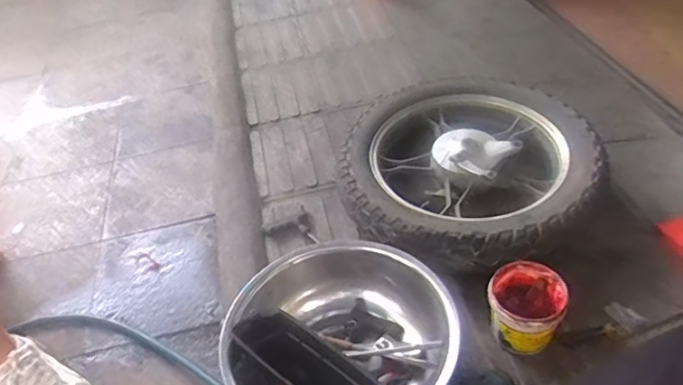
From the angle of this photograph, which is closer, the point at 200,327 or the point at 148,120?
the point at 200,327

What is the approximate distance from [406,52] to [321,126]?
0.394 m

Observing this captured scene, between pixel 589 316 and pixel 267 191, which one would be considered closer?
pixel 589 316

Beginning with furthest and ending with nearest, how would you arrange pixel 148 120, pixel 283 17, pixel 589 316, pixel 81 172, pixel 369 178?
pixel 283 17 > pixel 148 120 > pixel 81 172 > pixel 369 178 > pixel 589 316

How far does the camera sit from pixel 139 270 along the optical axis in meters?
1.198

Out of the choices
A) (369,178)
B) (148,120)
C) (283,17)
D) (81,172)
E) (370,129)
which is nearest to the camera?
(369,178)

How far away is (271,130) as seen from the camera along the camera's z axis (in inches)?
58.61

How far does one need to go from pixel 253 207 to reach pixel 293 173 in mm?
145

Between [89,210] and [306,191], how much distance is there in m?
0.524

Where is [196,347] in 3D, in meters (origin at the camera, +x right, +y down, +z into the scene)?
(-0.272, 0.291, 1.044)

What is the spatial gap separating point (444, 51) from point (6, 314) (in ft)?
4.327

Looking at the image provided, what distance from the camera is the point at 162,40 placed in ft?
6.187

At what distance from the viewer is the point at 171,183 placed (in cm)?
138.2

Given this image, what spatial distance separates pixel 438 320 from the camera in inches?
37.95

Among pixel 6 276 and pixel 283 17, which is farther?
pixel 283 17

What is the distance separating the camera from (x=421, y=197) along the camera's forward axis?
1276 millimetres

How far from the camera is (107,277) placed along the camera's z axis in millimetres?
1192

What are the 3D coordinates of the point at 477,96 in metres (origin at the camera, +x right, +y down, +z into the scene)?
(0.329, -0.232, 1.342)

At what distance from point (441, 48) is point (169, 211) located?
0.947 meters

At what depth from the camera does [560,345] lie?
95.6 cm

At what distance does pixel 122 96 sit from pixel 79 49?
14.58 inches

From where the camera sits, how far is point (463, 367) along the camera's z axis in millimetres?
961

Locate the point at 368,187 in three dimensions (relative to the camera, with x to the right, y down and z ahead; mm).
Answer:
(55, -10, 1140)
